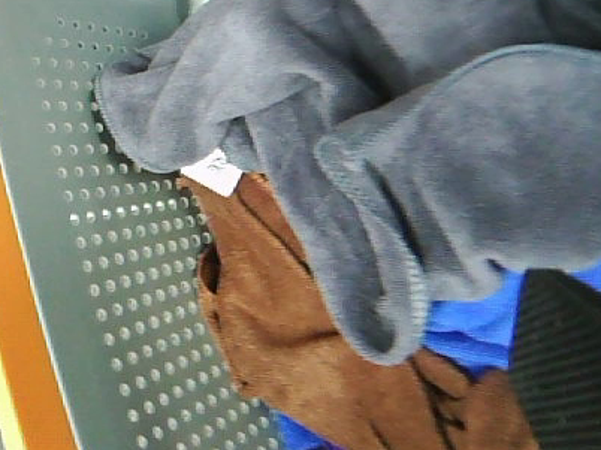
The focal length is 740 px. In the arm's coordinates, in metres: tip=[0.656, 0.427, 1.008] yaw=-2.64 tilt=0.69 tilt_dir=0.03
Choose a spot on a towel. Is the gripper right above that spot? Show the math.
Towel: at (446, 78)
Going straight down, the gripper lands at: (504, 203)
Offset right in the picture ≈ -0.014 m
Offset up in the picture ≈ 0.044 m
Picture right, in the arm's axes = (cos(yaw), sin(yaw)) = (cos(-2.64), sin(-2.64)) = (-0.877, -0.481)
Picture up, in the arm's axes = (-sin(yaw), cos(yaw)) = (0.481, -0.877)
Move = offset right × picture right + offset up × picture up = -0.014 × (-0.877, -0.481) + 0.044 × (0.481, -0.877) = (0.033, -0.032) m
Goal = tip + move = (0.656, 0.427) + (0.033, -0.032) = (0.689, 0.395) m
Length of the move = √(0.033² + (-0.032)²) = 0.046 m
Lined up (within 0.02 m)? 0.046 ≥ 0.02, so no
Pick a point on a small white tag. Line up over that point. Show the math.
Small white tag: at (219, 171)
Going straight down, the gripper lands at: (504, 203)
Offset right in the picture ≈ -0.125 m
Offset up in the picture ≈ 0.001 m
Picture right, in the arm's axes = (cos(yaw), sin(yaw)) = (cos(-2.64), sin(-2.64)) = (-0.877, -0.481)
Picture up, in the arm's axes = (-sin(yaw), cos(yaw)) = (0.481, -0.877)
Move = offset right × picture right + offset up × picture up = -0.125 × (-0.877, -0.481) + 0.001 × (0.481, -0.877) = (0.110, 0.059) m
Goal = tip + move = (0.656, 0.427) + (0.110, 0.059) = (0.766, 0.486) m
Length of the move = √(0.110² + 0.059²) = 0.125 m
Lined up before moving (within 0.02 m)? 0.125 ≥ 0.02, so no
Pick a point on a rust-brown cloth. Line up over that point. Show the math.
Rust-brown cloth: at (311, 332)
Going straight down, the gripper lands at: (504, 203)
Offset right in the picture ≈ -0.086 m
Offset up in the picture ≈ -0.072 m
Picture right, in the arm's axes = (cos(yaw), sin(yaw)) = (cos(-2.64), sin(-2.64)) = (-0.877, -0.481)
Picture up, in the arm's axes = (-sin(yaw), cos(yaw)) = (0.481, -0.877)
Move = offset right × picture right + offset up × picture up = -0.086 × (-0.877, -0.481) + (-0.072) × (0.481, -0.877) = (0.041, 0.105) m
Goal = tip + move = (0.656, 0.427) + (0.041, 0.105) = (0.697, 0.532) m
Length of the move = √(0.041² + 0.105²) = 0.113 m
Lined up before moving (within 0.02 m)? 0.113 ≥ 0.02, so no
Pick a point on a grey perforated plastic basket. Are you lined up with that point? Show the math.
Grey perforated plastic basket: at (87, 259)
Going straight down, the gripper lands at: (504, 203)
Offset right in the picture ≈ -0.154 m
Offset up in the picture ≈ -0.035 m
Picture right, in the arm's axes = (cos(yaw), sin(yaw)) = (cos(-2.64), sin(-2.64)) = (-0.877, -0.481)
Picture up, in the arm's axes = (-sin(yaw), cos(yaw)) = (0.481, -0.877)
Move = offset right × picture right + offset up × picture up = -0.154 × (-0.877, -0.481) + (-0.035) × (0.481, -0.877) = (0.118, 0.105) m
Goal = tip + move = (0.656, 0.427) + (0.118, 0.105) = (0.774, 0.532) m
Length of the move = √(0.118² + 0.105²) = 0.158 m
Lined up (within 0.02 m)? 0.158 ≥ 0.02, so no
